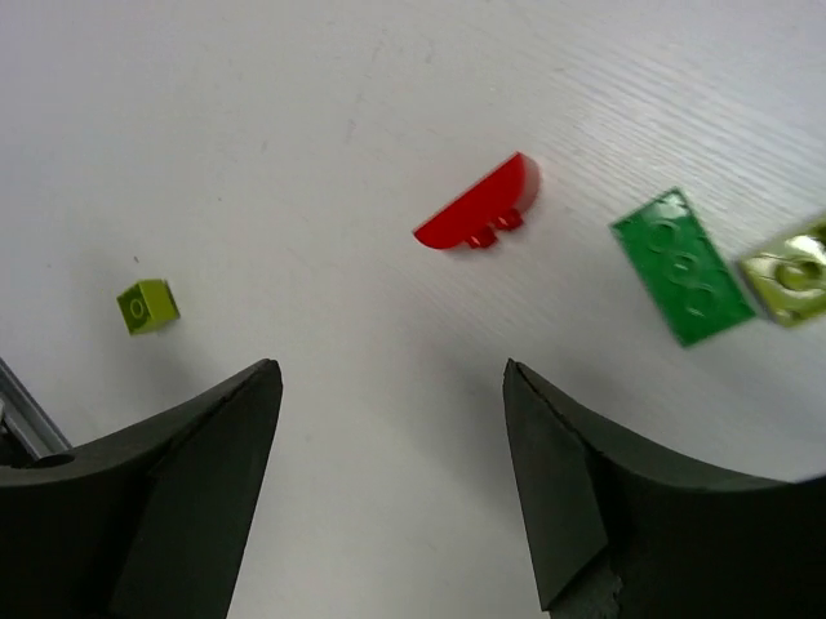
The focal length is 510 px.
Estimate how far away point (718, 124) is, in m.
0.212
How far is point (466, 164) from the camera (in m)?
0.263
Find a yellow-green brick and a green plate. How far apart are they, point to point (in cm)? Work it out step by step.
Yellow-green brick: pixel (790, 271), depth ≈ 19.7 cm
Green plate: pixel (682, 265), depth ≈ 21.8 cm
Gap in the image plane ≈ 3.2 cm
Depth gap = 21.8 - 19.7 = 2.1 cm
Distance = sqrt(gap in the image plane^2 + depth gap^2) = sqrt(3.2^2 + 2.1^2) = 3.8 cm
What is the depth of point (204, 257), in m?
0.356
